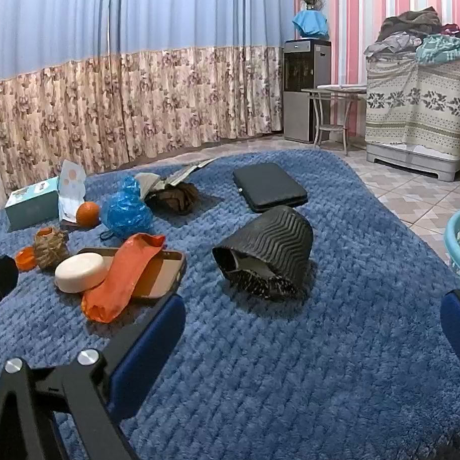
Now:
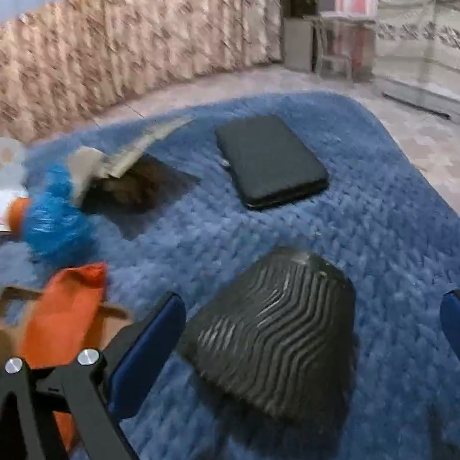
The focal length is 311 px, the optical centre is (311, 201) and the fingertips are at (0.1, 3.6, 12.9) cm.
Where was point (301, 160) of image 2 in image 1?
[290, 186]
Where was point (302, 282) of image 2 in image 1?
[287, 217]
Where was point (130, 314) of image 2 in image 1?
[183, 254]
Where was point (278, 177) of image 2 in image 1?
[274, 194]
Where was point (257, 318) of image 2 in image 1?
[263, 229]
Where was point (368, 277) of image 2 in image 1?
[327, 241]
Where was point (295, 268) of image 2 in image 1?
[283, 212]
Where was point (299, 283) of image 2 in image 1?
[285, 218]
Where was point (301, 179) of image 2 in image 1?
[289, 195]
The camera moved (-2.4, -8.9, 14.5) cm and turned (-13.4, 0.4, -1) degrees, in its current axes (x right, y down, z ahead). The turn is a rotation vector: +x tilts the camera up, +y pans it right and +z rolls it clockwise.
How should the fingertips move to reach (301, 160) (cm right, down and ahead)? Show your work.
Same point in image 1: (290, 186)
Lens distortion: small
Corrected for the turn = (290, 186) rotated by (13.4, -0.4, 1) degrees = (288, 110)
Shift in y = 110 - 160 = -50 px
Pixels from centre = 110 - 201 = -91 px
Depth = (focal length * move down - pixels from centre * move ahead) / shift = (311 * (-8.9) - (-91) * 14.5) / (-50) = (-2767.9 - (-1319.5)) / (-50) = -1448.4 / (-50) = 29.0 cm
Right of the camera = (x - centre x) * depth / focal length = (301 - 311) * 29.0 / 311 = -0.9 cm
Down from the camera = (y - centre y) * depth / focal length = (160 - 201) * 29.0 / 311 = -3.8 cm
From the fingertips = (right, down, depth) - fingertips = (-0.9, -3.8, 29.0) - (0.1, 3.6, 12.9) = (-1.0, -7.4, 16.1) cm
Is that point where the fingertips would close? no
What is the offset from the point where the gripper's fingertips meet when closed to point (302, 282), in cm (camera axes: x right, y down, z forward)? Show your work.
Same point in image 1: (287, 217)
Lens distortion: small
Corrected for the turn = (287, 217) rotated by (13.4, -0.4, 1) degrees = (285, 143)
Shift in y = 143 - 282 = -139 px
Pixels from centre = 143 - 201 = -58 px
Depth = (focal length * move down - pixels from centre * move ahead) / shift = (311 * (-8.9) - (-58) * 14.5) / (-139) = (-2767.9 - (-841)) / (-139) = -1926.9 / (-139) = 13.9 cm
Right of the camera = (x - centre x) * depth / focal length = (302 - 311) * 13.9 / 311 = -0.4 cm
Down from the camera = (y - centre y) * depth / focal length = (282 - 201) * 13.9 / 311 = 3.6 cm
From the fingertips = (right, down, depth) - fingertips = (-0.4, 3.6, 13.9) - (0.1, 3.6, 12.9) = (-0.5, 0.0, 1.0) cm
Is that point where the fingertips would close? maybe
